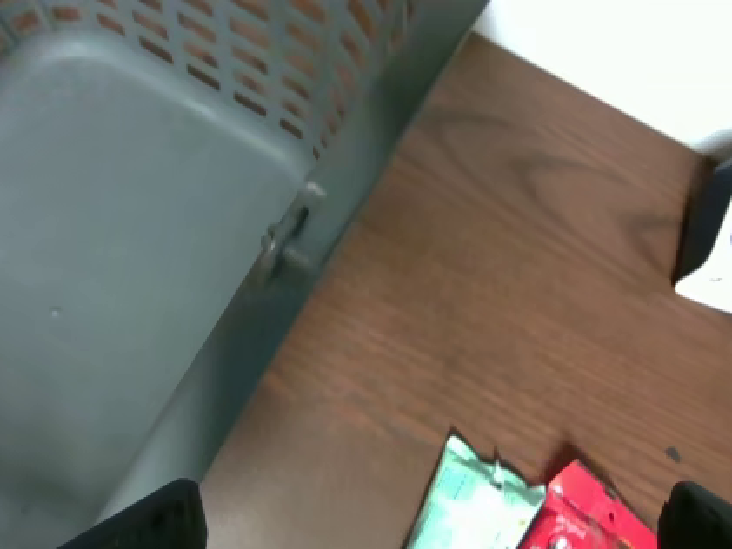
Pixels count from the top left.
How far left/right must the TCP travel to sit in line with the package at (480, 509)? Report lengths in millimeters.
right by 37 mm
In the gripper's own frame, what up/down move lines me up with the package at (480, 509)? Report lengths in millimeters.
down by 227 mm
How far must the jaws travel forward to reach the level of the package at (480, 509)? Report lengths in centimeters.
22.5 cm
